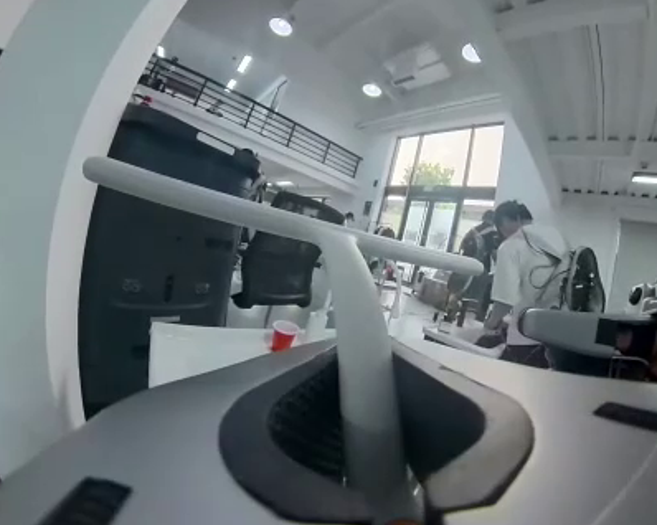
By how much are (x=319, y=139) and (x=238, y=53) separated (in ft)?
10.134

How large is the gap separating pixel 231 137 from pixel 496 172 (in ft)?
19.826

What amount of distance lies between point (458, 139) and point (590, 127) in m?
3.861

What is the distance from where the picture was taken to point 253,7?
365.9cm

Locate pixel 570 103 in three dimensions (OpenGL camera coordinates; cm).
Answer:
(229.4, 142.2, -138.9)

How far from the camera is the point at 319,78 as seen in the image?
5.598 meters

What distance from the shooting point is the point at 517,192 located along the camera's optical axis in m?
3.929

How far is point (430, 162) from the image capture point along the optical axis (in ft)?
18.438

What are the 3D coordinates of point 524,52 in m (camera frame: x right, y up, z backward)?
(1.503, 1.586, -1.131)

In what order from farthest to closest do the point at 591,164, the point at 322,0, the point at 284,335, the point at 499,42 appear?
the point at 322,0, the point at 591,164, the point at 499,42, the point at 284,335

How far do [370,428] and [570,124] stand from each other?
334.9 centimetres

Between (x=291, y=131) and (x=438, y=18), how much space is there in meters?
4.310

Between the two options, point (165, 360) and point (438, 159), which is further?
point (438, 159)

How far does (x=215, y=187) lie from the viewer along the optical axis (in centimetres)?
76.1

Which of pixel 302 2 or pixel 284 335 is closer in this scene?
pixel 284 335

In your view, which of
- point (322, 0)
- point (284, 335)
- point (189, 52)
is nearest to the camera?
point (284, 335)

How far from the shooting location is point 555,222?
3.435 m

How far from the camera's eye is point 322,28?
399.9 cm

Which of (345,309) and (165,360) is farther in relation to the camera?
(165,360)

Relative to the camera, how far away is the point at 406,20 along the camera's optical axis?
3.110 meters

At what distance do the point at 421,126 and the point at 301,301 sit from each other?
20.569 feet

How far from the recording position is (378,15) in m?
3.195

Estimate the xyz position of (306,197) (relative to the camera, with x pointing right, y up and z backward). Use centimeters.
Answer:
(-11.2, 31.0, -117.3)
